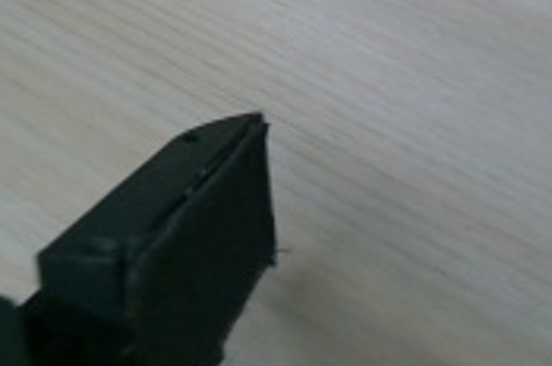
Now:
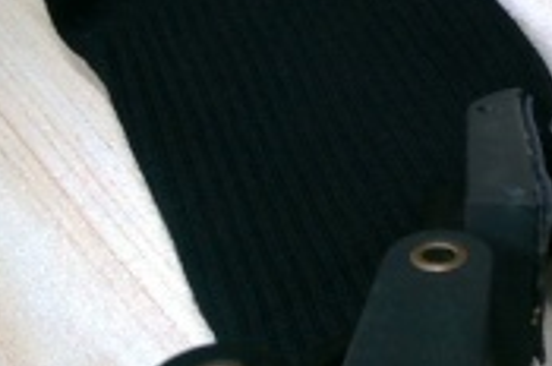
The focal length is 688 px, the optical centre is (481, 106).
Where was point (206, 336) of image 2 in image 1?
out of view
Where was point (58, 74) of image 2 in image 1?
out of view
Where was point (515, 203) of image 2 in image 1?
on the gripper
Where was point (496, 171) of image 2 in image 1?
on the gripper
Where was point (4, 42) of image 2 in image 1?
out of view
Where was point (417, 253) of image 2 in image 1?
on the gripper
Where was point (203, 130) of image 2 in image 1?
out of view
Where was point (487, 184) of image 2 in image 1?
on the gripper
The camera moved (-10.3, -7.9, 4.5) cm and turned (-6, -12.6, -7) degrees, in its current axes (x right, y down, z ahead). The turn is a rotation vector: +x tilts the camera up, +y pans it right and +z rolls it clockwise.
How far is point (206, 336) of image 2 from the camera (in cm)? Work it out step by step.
Same point in image 1: out of view, so can't triangulate
Depth by eye ≈ 10.2 cm
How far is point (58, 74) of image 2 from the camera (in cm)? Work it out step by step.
Same point in image 1: out of view, so can't triangulate
Depth by eye ≈ 14.8 cm
